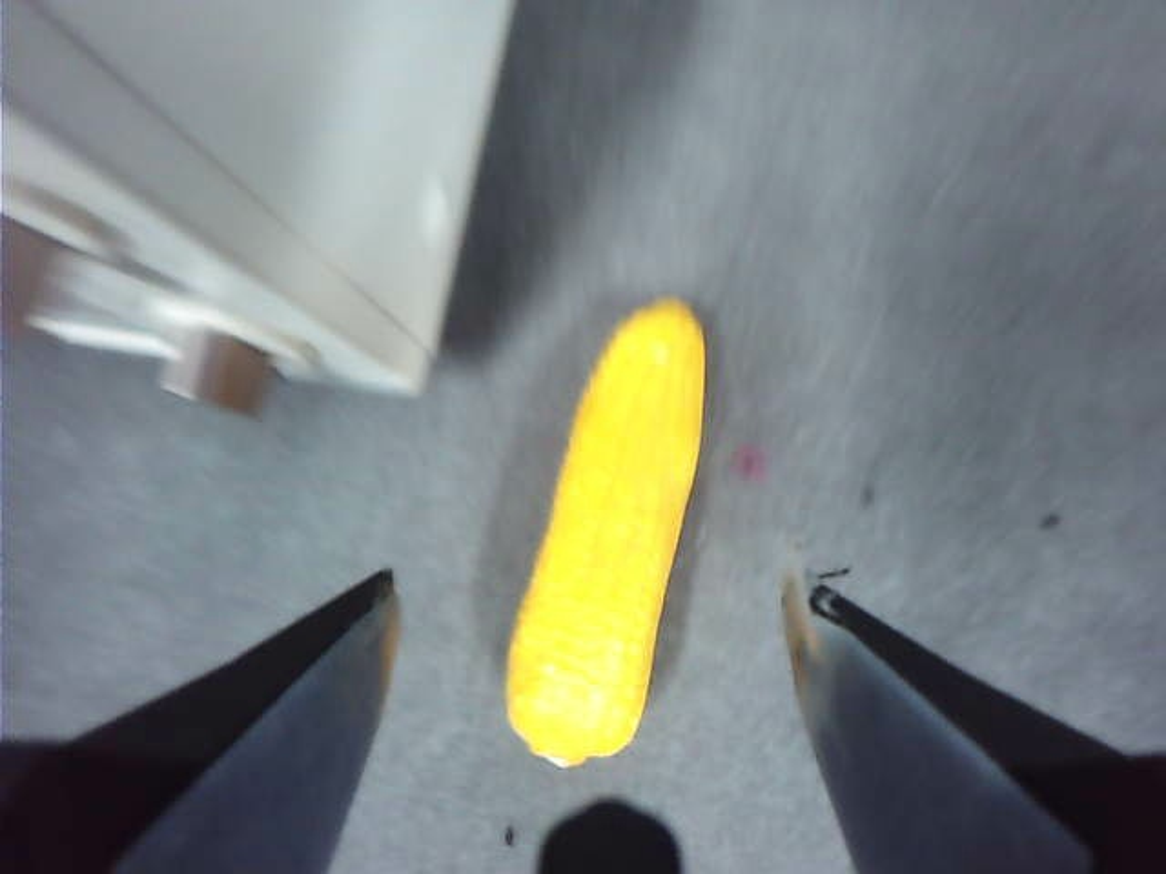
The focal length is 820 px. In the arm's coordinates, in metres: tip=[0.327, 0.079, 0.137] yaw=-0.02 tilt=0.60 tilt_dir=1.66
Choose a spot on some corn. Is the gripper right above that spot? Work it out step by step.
Corn: pixel (609, 518)
Going straight down, the gripper lands at: (619, 602)
Gap right in the picture ≈ -0.002 m
Gap up in the picture ≈ 0.023 m
Picture right, in the arm's axes = (cos(yaw), sin(yaw)) = (cos(-0.02), sin(-0.02)) = (1.000, -0.020)
Picture up, in the arm's axes = (-sin(yaw), cos(yaw)) = (0.020, 1.000)
Move = gap right × picture right + gap up × picture up = -0.002 × (1.000, -0.020) + 0.023 × (0.020, 1.000) = (-0.002, 0.023) m
Goal = tip + move = (0.327, 0.079) + (-0.002, 0.023) = (0.325, 0.102) m
Distance to move = √((-0.002)² + 0.023²) = 0.023 m
Lined up (within 0.02 m)? 0.023 ≥ 0.02, so no
